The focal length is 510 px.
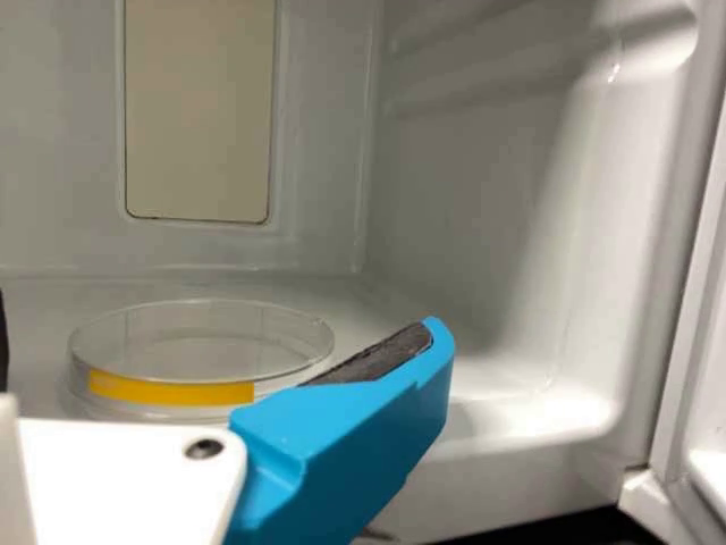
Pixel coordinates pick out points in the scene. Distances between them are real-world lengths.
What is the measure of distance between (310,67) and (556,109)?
0.688ft

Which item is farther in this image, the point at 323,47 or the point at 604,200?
the point at 323,47

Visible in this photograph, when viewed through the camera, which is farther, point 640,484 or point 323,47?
point 323,47

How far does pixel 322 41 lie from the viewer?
361mm

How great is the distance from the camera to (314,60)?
363 mm

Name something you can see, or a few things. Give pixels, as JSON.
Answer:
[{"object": "yellow strip", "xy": [171, 390]}, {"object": "clear petri dish", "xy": [205, 344]}]

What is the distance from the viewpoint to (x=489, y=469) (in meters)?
0.145

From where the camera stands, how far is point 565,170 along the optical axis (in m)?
0.199

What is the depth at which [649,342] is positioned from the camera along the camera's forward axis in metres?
0.160

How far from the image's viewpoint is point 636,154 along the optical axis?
0.166 m

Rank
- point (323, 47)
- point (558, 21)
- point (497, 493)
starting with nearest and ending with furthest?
point (497, 493) < point (558, 21) < point (323, 47)

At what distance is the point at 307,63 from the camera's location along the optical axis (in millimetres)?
362

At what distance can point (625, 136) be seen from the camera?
0.172 metres

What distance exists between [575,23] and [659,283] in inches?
4.25

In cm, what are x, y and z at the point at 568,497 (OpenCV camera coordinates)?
(6.3, 6.9, 15.8)

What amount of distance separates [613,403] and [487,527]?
0.055m

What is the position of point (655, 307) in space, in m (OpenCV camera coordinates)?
(0.091, 0.011, 0.160)
